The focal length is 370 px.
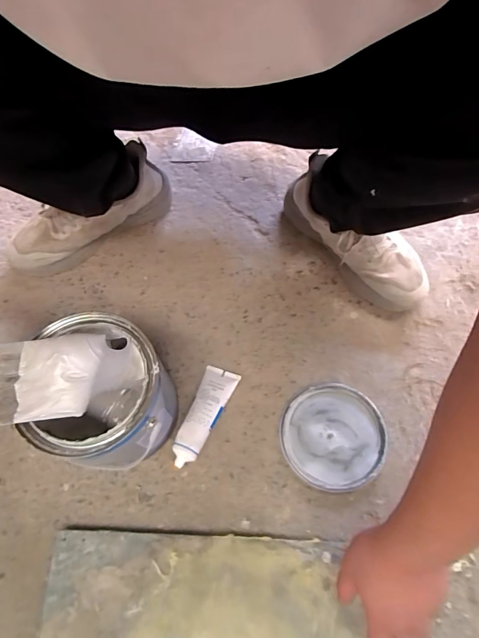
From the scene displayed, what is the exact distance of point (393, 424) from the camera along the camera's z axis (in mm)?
538

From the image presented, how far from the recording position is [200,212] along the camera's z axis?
67.7cm

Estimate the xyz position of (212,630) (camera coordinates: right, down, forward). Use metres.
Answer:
(-0.031, 0.358, 0.418)

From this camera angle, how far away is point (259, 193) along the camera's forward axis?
2.266 ft

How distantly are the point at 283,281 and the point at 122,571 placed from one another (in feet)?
1.520

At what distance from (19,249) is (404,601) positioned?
0.661 meters

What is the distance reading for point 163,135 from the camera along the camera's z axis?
0.742 meters

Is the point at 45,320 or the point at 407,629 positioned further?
the point at 45,320

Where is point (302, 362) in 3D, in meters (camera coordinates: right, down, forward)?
(0.096, 0.067, 0.569)

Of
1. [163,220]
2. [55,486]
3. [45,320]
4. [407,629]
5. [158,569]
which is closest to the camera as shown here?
[407,629]

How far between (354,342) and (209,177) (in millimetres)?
405

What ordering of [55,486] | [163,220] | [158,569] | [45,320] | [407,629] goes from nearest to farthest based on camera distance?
[407,629] → [158,569] → [55,486] → [45,320] → [163,220]

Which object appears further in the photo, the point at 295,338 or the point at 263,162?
the point at 263,162

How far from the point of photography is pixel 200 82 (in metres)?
0.234

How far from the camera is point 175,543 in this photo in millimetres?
451

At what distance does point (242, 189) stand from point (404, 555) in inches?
23.43

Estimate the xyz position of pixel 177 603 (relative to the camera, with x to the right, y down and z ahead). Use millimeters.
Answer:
(-72, 332, 427)

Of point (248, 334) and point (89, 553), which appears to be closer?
point (89, 553)

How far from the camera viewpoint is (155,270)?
0.631 m

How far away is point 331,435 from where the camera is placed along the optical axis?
1.708ft

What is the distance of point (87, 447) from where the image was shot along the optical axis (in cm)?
36.6

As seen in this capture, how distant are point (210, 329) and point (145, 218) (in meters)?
0.241

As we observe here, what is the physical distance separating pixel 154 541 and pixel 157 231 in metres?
0.478
